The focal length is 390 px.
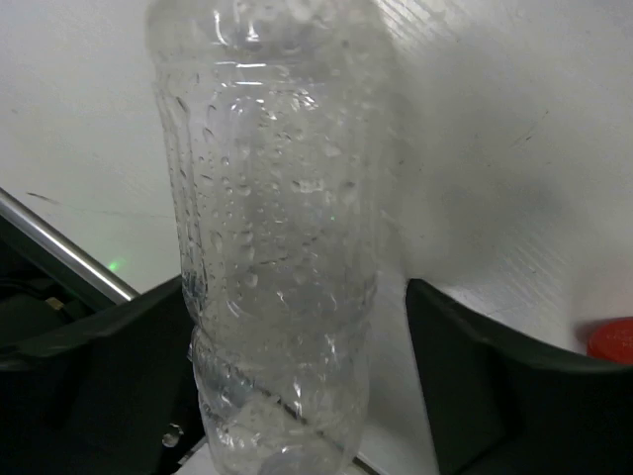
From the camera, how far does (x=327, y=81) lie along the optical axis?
0.414ft

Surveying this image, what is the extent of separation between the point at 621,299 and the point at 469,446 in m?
0.095

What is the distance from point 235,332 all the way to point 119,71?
0.110 metres

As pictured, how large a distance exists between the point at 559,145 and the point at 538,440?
9.8 cm

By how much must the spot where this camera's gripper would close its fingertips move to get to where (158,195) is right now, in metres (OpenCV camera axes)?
(-0.062, -0.036, 0.017)

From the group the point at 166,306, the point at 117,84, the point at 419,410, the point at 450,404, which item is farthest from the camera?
the point at 419,410

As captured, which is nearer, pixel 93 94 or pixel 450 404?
pixel 450 404

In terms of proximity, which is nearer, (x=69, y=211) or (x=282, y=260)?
(x=282, y=260)

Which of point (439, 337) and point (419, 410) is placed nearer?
point (439, 337)

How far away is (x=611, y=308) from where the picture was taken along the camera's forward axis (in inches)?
5.51

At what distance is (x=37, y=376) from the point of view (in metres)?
0.065

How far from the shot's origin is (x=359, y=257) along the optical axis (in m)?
0.145

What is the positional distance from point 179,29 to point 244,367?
0.119m

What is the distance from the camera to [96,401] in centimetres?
8.2

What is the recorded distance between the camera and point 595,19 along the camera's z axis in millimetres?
110

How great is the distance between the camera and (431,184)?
13.9 cm

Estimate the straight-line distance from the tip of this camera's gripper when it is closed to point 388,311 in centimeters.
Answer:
4.0

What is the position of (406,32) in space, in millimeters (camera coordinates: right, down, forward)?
(28, -66, 122)

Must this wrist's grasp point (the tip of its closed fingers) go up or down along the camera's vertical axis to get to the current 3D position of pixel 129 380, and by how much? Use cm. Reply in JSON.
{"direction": "down", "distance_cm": 1.8}

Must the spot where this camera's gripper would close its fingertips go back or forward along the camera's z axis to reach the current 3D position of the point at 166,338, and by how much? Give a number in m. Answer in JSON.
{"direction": "back", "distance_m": 0.030}

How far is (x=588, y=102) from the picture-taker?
0.118m

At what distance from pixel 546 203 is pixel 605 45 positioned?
49 mm

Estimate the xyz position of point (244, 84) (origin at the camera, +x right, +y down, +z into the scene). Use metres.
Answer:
(-0.022, -0.049, 0.121)

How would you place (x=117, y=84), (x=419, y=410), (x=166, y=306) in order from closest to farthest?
(x=166, y=306) → (x=117, y=84) → (x=419, y=410)

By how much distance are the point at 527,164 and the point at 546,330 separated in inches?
2.59

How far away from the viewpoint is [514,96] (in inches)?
4.81

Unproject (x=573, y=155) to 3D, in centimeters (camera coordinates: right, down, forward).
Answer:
(8.3, -2.8, 12.5)
